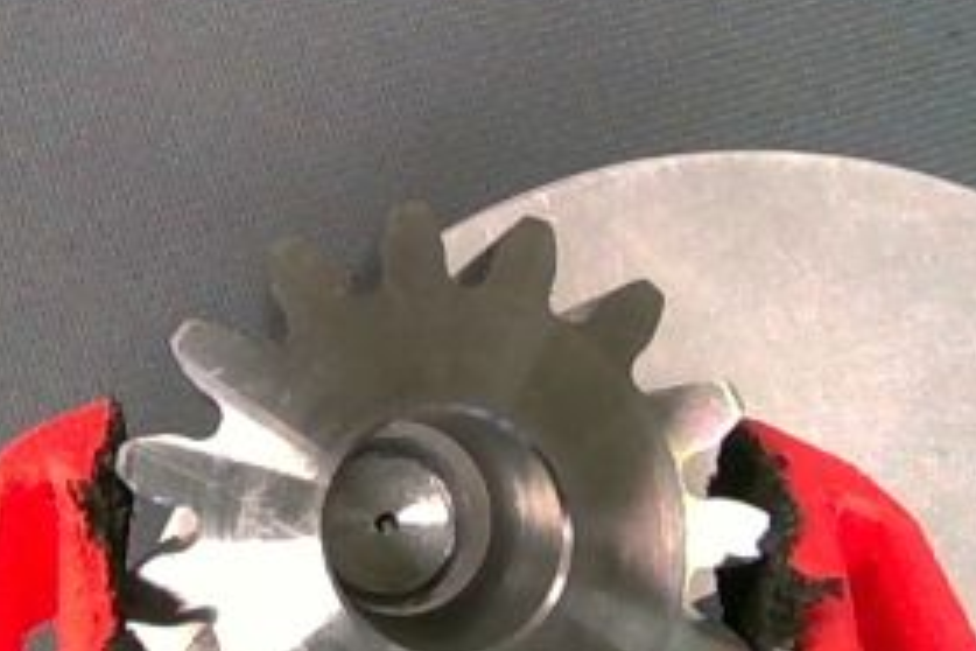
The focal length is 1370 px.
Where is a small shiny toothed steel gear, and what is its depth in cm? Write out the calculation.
Position in the image: (446, 544)
Edge pixels: (170, 594), (722, 500)
Apparent span = √((722 - 170)² + (594 - 500)²) = 560 px
True span ≈ 3.5 cm
Distance = focal length × true span / apparent span = 1370 × 3.5 / 560 = 8.6 cm
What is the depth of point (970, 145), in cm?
14.8
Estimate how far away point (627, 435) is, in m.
0.086
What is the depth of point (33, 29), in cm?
14.6
